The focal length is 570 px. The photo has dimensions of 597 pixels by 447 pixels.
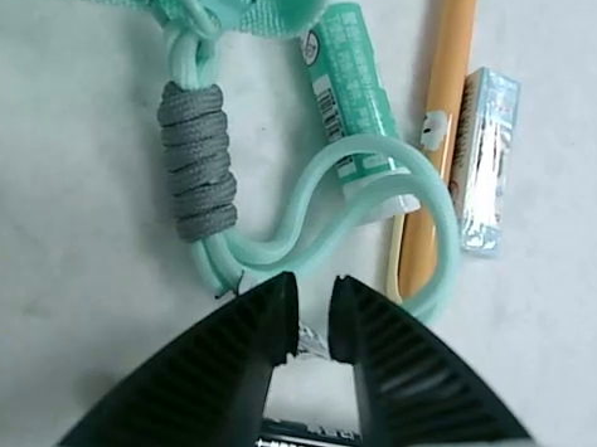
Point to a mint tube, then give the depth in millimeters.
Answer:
(352, 77), 148 millimeters

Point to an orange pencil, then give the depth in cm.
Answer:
(445, 101), 17.3 cm

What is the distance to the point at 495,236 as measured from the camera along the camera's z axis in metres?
0.168

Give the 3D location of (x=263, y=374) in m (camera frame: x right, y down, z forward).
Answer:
(-0.007, 0.030, 0.114)

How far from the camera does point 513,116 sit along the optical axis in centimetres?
17.9

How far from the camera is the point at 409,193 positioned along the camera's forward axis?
0.465 ft

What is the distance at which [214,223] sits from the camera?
0.424 ft

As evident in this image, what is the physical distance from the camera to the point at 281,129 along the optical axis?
16.0 cm

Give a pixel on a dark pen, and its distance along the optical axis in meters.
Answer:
(314, 441), 0.139 meters

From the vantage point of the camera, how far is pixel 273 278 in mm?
131

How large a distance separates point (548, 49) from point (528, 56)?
11 mm

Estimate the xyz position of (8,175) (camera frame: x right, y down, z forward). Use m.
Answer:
(-0.065, -0.011, 0.131)

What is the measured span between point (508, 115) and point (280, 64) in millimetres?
74

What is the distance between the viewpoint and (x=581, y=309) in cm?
19.6

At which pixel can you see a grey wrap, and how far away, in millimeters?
[195, 160], 128 millimeters

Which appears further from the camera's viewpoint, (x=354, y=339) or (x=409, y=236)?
(x=409, y=236)

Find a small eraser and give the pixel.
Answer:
[483, 160]

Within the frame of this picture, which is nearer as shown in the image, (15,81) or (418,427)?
(418,427)

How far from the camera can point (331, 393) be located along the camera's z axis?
0.500 ft

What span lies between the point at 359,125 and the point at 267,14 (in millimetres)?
35

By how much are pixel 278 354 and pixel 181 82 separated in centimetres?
6.3

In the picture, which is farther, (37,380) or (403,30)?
(403,30)
